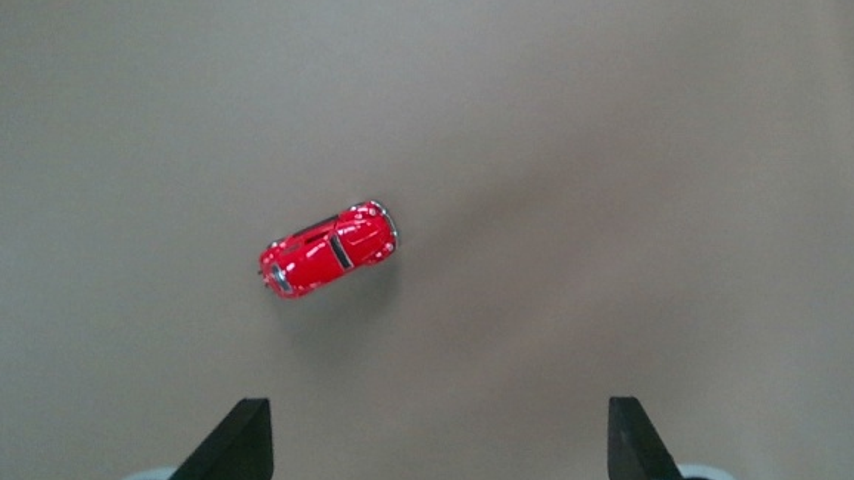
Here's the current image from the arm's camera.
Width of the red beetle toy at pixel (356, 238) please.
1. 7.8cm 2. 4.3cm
2.
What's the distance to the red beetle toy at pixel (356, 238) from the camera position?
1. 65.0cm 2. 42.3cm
2.
